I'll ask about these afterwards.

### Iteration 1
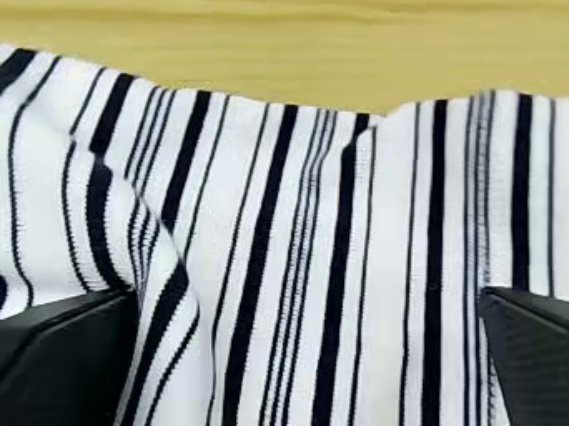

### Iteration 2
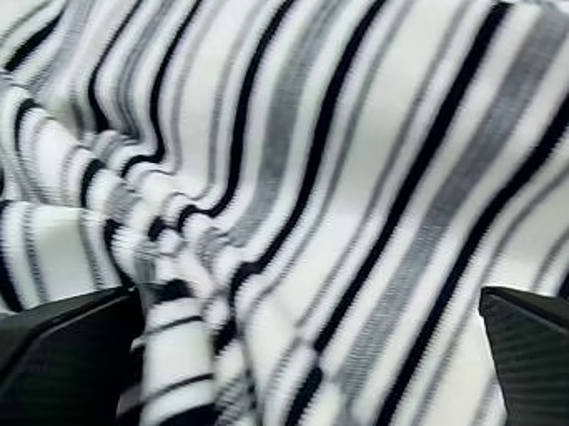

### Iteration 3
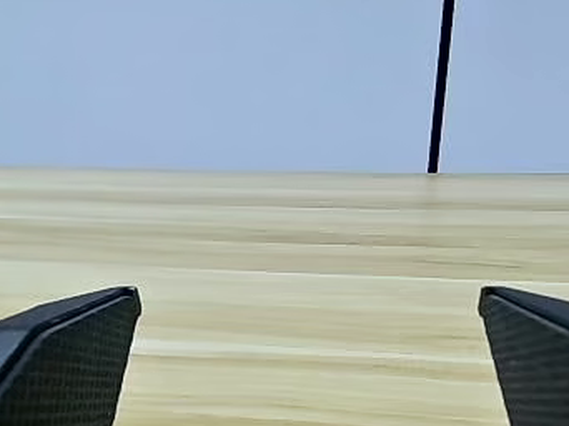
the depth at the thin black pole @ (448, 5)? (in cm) 92.4
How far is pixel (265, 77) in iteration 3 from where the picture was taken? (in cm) 104.3
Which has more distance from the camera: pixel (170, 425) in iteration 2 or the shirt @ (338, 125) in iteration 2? shirt @ (338, 125) in iteration 2
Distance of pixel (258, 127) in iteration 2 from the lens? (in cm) 11.5
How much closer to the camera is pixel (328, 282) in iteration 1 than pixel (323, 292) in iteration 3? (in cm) 32.9
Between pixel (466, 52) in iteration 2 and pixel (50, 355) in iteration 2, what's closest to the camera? pixel (50, 355) in iteration 2
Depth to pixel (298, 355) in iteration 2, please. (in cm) 9.1
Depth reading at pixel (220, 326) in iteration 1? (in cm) 9.6
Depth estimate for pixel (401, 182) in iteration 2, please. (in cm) 10.9
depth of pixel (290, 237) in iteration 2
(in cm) 11.0
